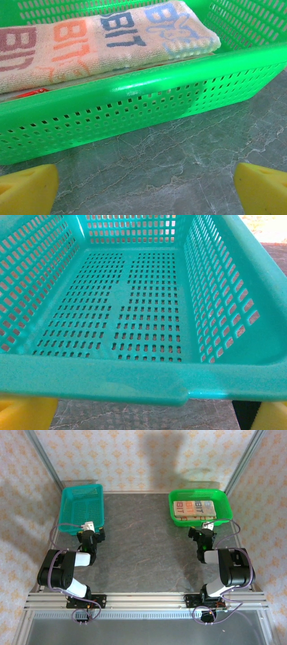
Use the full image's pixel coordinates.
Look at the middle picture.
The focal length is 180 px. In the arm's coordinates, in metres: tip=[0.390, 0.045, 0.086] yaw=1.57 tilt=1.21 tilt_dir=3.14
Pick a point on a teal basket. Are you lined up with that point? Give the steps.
Teal basket: pixel (134, 380)
Where the gripper would land if lowered straight down: (145, 423)
Error right in the image ≈ -0.003 m
Error up in the image ≈ -0.011 m (measured parallel to the ground, though from here the point appears above the landing spot)
Image right, in the arm's axes = (cos(yaw), sin(yaw)) = (cos(1.57), sin(1.57)) = (0.001, 1.000)
Image up, in the arm's axes = (-sin(yaw), cos(yaw)) = (-1.000, 0.001)
Move = error right × image right + error up × image up = -0.003 × (0.001, 1.000) + (-0.011) × (-1.000, 0.001) = (0.011, -0.003) m
Target = tip + move = (0.390, 0.045) + (0.011, -0.003) = (0.401, 0.042) m
Distance to move = √(0.011² + (-0.003)²) = 0.011 m
Lined up (within 0.02 m)? 0.011 < 0.02, so yes
